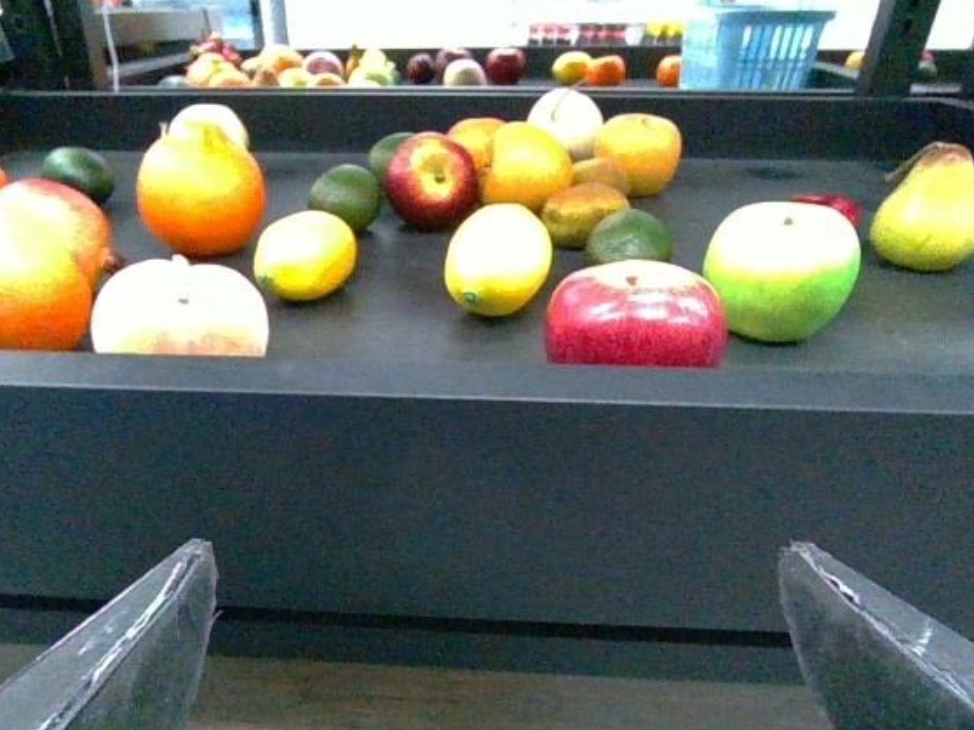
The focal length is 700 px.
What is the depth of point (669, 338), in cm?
29.0
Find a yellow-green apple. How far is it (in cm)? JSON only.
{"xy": [781, 263], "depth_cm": 37.0}
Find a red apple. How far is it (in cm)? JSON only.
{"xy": [638, 312], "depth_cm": 29.3}
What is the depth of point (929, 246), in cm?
49.3
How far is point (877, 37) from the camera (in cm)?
80.5
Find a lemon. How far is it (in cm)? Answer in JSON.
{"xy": [305, 255], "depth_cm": 44.9}
